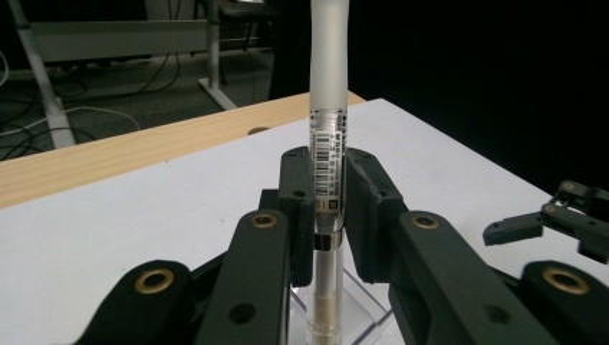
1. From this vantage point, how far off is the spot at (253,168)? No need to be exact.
Approximately 36 cm.
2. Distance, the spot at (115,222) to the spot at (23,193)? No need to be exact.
Approximately 12 cm.
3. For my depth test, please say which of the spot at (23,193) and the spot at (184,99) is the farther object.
The spot at (184,99).
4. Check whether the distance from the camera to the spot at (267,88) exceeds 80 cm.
Yes.
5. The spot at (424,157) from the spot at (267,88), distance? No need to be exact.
Approximately 162 cm.
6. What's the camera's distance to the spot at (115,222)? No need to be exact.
Approximately 27 cm.
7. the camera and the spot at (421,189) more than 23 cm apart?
Yes.
